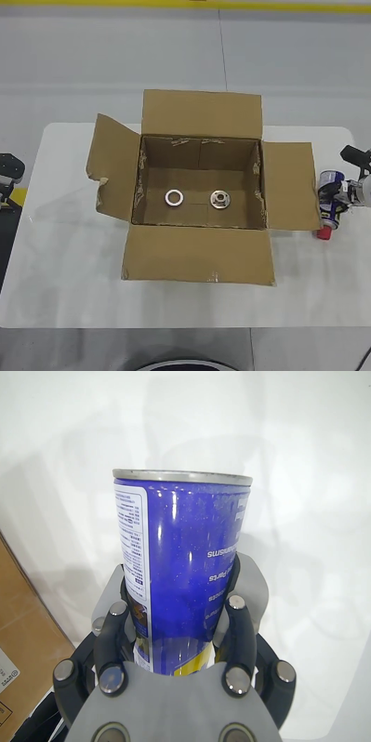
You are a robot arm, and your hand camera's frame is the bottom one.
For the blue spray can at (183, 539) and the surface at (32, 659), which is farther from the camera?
The surface at (32, 659).
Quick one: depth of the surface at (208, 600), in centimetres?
About 8.5cm.
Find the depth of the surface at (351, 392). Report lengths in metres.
About 0.072m.
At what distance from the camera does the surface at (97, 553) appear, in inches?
About 6.4in.
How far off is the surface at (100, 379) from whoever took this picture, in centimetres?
About 9.6cm.
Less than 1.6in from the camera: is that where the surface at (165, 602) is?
No.
